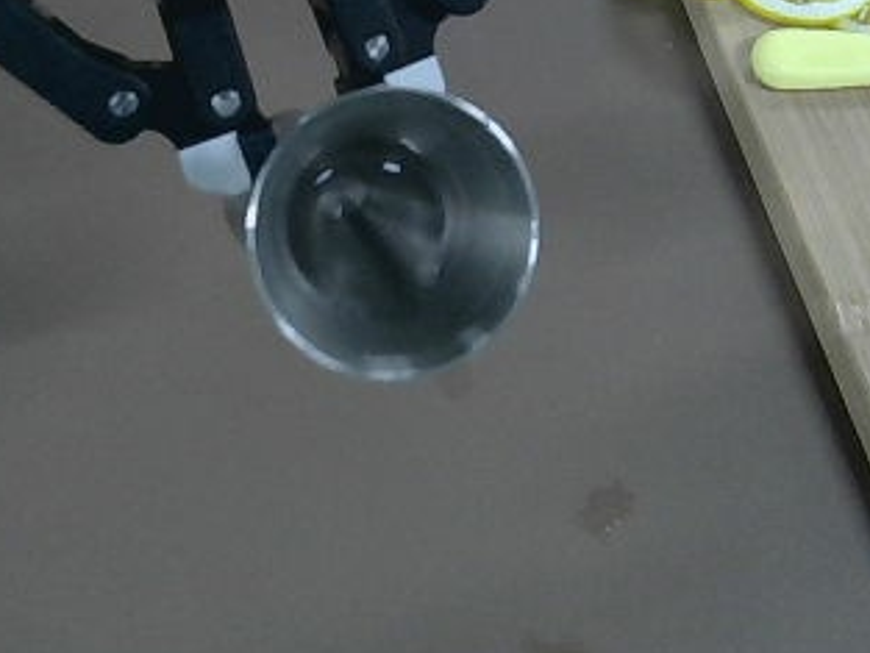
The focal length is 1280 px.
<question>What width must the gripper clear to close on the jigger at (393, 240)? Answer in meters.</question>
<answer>0.051 m.</answer>
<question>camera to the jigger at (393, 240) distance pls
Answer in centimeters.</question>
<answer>24.1 cm.</answer>
